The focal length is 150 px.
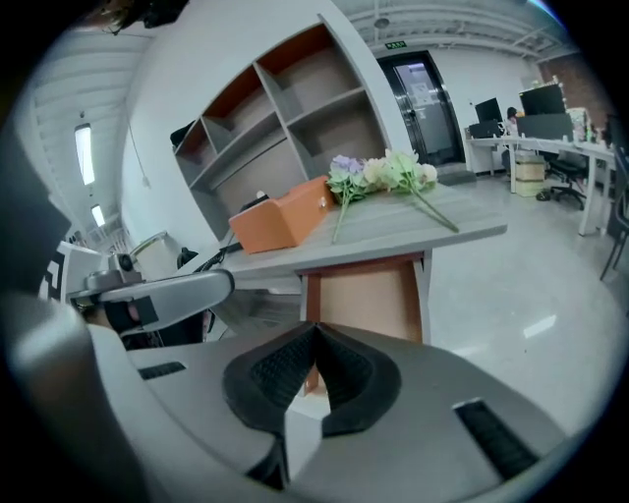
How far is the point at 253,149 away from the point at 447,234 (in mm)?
713

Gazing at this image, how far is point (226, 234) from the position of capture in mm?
756

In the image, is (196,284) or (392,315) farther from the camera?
(392,315)

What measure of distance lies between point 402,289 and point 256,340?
246 millimetres

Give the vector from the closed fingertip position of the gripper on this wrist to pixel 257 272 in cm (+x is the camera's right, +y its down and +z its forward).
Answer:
(-8.9, -1.1, 12.0)

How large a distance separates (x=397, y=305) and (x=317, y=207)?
0.777ft

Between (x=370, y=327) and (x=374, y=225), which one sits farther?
(x=370, y=327)

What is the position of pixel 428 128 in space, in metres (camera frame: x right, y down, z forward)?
(2.120, -2.229, 1.873)

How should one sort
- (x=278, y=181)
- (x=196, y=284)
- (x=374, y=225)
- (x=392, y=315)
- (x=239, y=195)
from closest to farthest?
(x=196, y=284)
(x=374, y=225)
(x=392, y=315)
(x=278, y=181)
(x=239, y=195)

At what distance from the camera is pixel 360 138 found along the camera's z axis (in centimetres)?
42.4

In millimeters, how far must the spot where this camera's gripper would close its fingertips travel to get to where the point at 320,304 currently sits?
192

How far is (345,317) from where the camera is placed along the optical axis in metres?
0.26

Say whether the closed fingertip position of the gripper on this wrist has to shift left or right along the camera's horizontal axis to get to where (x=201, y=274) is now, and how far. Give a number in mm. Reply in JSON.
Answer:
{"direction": "left", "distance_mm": 81}

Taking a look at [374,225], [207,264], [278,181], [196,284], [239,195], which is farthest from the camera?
[239,195]

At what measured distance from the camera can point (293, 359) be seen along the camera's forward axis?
77mm

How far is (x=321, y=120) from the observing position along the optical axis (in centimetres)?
40.3

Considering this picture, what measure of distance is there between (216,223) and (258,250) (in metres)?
0.64

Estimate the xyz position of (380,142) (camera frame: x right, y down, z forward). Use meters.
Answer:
(0.219, -0.352, 0.411)

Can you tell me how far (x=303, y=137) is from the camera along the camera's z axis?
17.98 inches

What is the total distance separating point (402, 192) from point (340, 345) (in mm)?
296

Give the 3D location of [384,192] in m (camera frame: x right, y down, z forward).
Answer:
(0.161, -0.128, 0.312)

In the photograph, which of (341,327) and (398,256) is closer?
(341,327)

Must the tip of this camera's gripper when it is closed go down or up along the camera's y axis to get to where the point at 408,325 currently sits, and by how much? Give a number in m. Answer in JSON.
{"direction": "down", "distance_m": 0.078}

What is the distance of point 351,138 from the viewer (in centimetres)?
43.3

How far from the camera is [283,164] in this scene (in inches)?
21.72

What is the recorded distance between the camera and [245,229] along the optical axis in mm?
256

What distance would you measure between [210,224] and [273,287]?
0.64 metres
